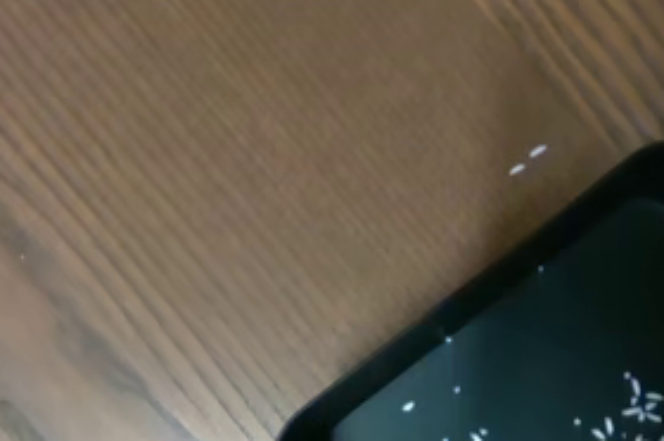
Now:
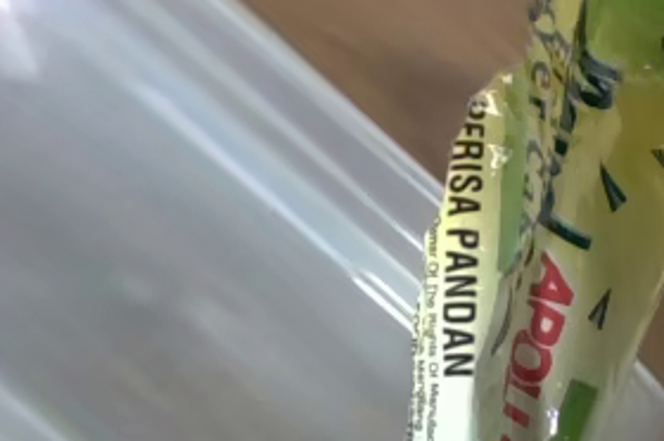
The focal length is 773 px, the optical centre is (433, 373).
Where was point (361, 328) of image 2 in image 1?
out of view
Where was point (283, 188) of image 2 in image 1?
out of view
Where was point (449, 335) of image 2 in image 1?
out of view
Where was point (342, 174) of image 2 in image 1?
out of view
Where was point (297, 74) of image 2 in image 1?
out of view
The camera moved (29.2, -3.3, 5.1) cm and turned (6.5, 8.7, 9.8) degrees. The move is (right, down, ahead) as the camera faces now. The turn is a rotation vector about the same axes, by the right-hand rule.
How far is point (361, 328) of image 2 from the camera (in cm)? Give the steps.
Same point in image 1: out of view, so can't triangulate
Depth by eye ≈ 29.5 cm
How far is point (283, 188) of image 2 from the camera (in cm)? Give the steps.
Same point in image 1: out of view, so can't triangulate
Depth by eye ≈ 29.8 cm
